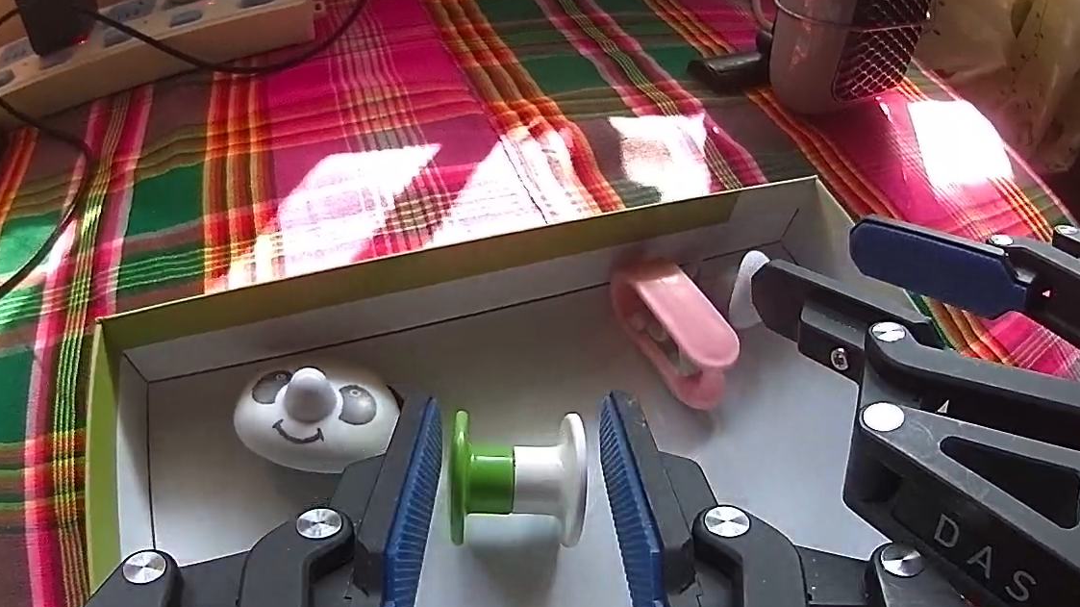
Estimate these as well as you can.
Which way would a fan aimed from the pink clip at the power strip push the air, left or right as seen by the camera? left
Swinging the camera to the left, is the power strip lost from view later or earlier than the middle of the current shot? later
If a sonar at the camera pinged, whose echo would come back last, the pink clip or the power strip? the power strip
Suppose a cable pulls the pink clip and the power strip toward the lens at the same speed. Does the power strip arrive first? no
